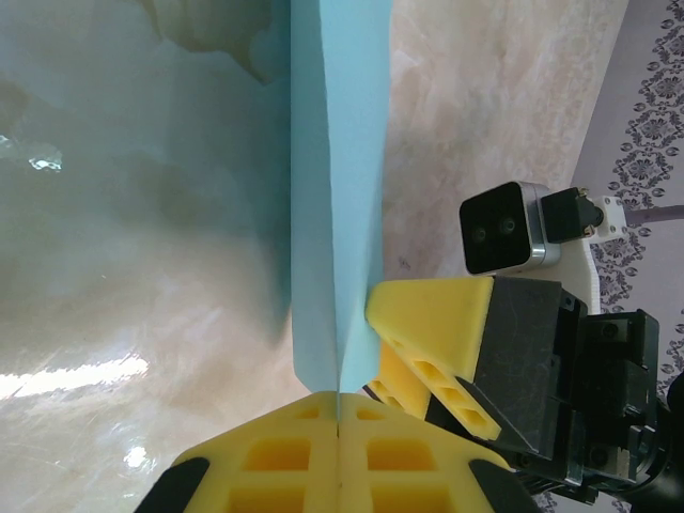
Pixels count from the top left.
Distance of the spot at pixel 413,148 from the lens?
20.9 cm
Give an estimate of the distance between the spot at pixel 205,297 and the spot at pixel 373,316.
5.3 cm
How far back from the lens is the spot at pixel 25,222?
8.9 cm
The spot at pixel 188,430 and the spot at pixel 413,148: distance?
15.9 cm
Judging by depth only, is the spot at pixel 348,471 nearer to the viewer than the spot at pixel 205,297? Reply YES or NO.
YES
